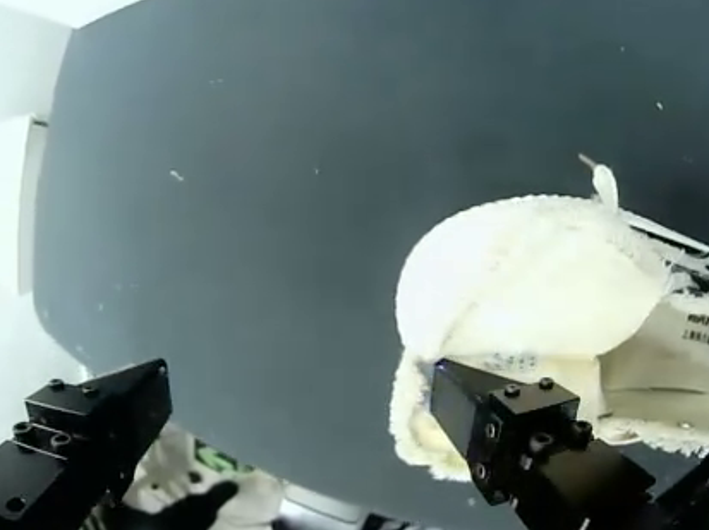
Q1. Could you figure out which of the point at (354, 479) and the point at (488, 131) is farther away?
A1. The farther one is the point at (354, 479).

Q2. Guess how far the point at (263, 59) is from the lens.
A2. About 0.205 meters.

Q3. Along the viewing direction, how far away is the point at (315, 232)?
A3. Estimated at 0.207 meters.

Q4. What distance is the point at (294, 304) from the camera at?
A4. 0.215 meters from the camera.

